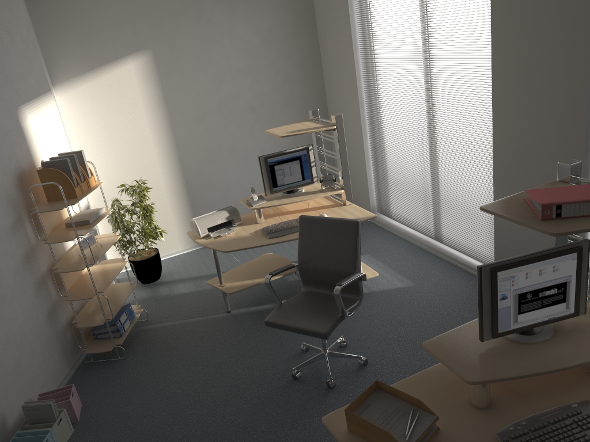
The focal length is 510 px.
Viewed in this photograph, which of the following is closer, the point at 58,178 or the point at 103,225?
the point at 58,178

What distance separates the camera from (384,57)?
5.09 meters

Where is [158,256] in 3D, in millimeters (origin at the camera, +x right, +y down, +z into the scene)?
(-1466, 380, 5474)

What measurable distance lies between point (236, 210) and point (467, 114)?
7.08 feet

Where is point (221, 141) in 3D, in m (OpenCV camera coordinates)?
(-0.86, -0.93, 5.98)

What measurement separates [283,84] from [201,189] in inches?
62.3

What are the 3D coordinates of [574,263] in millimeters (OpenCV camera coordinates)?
(1206, 183, 2207)

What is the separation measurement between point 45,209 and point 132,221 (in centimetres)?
206

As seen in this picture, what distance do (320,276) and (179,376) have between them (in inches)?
52.9

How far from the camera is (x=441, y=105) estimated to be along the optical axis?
4.49 meters

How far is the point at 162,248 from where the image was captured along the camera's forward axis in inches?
238

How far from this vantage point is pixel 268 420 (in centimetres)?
333

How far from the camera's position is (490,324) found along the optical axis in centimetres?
224

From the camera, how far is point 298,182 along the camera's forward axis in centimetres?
471

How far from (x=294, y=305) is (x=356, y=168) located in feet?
9.68

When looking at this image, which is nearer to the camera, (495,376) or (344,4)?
(495,376)

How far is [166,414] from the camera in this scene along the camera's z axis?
354cm

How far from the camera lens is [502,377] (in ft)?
6.91

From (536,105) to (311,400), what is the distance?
8.28 feet

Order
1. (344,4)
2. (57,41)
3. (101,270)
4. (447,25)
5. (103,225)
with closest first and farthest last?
(447,25), (101,270), (57,41), (344,4), (103,225)

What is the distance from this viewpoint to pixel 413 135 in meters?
5.02

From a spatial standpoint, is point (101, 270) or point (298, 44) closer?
point (101, 270)

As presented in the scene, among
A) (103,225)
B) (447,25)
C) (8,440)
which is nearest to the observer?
(8,440)
